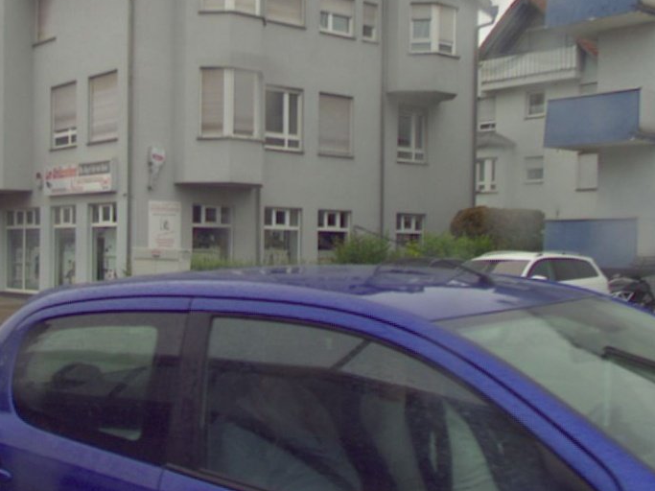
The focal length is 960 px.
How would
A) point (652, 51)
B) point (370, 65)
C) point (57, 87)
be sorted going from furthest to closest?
point (370, 65) → point (57, 87) → point (652, 51)

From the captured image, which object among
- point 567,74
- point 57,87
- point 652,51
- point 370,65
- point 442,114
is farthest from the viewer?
point 567,74

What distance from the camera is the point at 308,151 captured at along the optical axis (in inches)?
1066

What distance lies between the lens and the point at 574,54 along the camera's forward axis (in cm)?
4078

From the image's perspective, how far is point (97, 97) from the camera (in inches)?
951

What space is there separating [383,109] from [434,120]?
247cm

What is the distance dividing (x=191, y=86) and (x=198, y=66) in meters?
0.51

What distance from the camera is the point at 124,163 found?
2313 centimetres

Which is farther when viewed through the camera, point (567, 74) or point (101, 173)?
point (567, 74)

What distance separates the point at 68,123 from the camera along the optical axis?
25191mm

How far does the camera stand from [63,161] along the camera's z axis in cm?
2524

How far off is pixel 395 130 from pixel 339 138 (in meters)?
2.39

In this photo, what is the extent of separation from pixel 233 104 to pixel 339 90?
5.19 meters

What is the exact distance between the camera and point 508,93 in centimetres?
4363

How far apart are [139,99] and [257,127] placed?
125 inches

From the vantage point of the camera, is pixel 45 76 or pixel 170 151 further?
pixel 45 76

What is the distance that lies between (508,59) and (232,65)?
868 inches

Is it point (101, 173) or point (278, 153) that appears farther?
point (278, 153)

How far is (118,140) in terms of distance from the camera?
76.4 feet

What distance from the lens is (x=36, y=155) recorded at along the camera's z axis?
26275 millimetres

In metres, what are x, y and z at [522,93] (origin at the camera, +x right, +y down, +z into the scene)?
(8.18, -6.37, 43.21)

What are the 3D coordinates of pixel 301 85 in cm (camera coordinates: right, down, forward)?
(-77, -432, 2685)

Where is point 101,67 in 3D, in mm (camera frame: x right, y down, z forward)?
(-5761, -4439, 23935)
